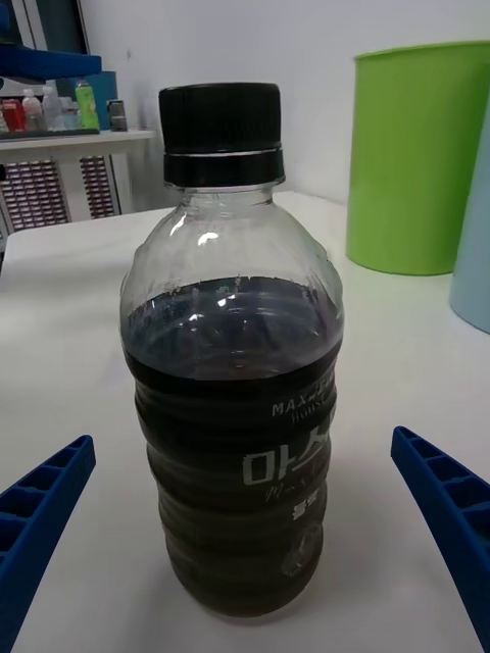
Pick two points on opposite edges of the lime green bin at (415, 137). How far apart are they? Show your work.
Actual span: about 21.7 cm
Edges: (412, 274), (424, 47)
Span in pixels = sqrt((424 - 412)^2 + (274 - 47)^2) = 227 px
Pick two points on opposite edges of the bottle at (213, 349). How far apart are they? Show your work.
Actual span: about 6.0 cm
Edges: (124, 349), (338, 349)
Span in pixels = 338 - 124 = 214 px
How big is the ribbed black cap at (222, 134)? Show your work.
Actual span: about 2.8 cm
Edges: (164, 137), (280, 132)
Span in pixels = sqrt((280 - 164)^2 + (137 - 132)^2) = 116 px
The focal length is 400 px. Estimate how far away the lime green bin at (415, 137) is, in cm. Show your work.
Depth = focal length * actual span / span in pixels = 400 * 21.7 / 227 = 38.2 cm
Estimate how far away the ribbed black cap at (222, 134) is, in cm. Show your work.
Depth = focal length * actual span / span in pixels = 400 * 2.8 / 116 = 9.7 cm
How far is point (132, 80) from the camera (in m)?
2.00
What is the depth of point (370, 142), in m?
0.42
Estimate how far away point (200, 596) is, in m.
0.15
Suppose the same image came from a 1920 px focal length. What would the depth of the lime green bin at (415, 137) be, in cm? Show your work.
Depth = focal length * actual span / span in pixels = 1920 * 21.7 / 227 = 183.5 cm
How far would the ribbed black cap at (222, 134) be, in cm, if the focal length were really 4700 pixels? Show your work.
Depth = focal length * actual span / span in pixels = 4700 * 2.8 / 116 = 113.4 cm
